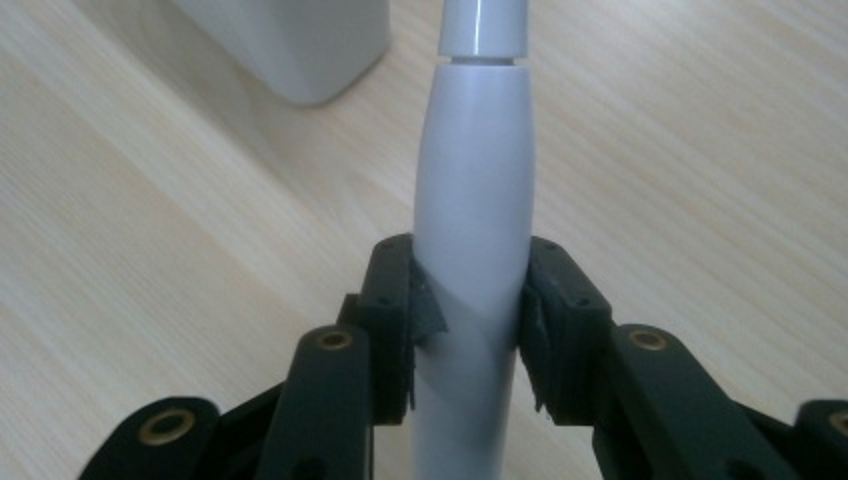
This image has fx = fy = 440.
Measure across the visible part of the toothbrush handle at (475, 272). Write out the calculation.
True size ≈ 2.1 cm
Endpoints: (423, 269), (525, 275)
Size in the image = √((525 − 423)² + (275 − 269)²) = 102 px
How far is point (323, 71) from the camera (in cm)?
19.6
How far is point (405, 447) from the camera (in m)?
0.189
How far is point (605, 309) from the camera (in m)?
0.073
